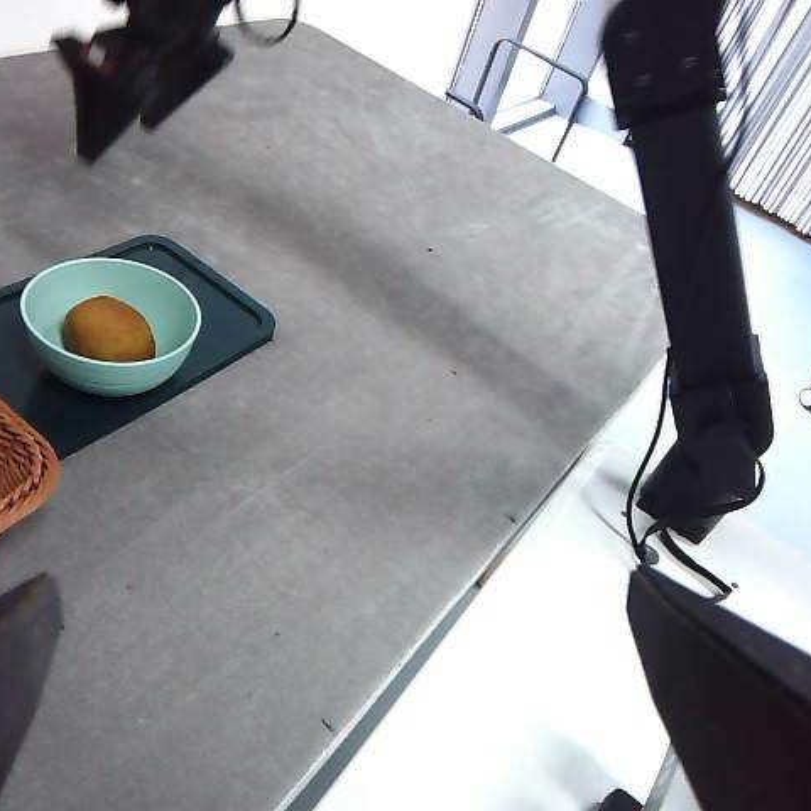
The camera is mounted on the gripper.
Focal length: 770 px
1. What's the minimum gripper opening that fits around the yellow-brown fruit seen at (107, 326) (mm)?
I'd say 61 mm.
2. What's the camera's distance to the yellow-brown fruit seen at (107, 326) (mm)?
Around 543 mm.
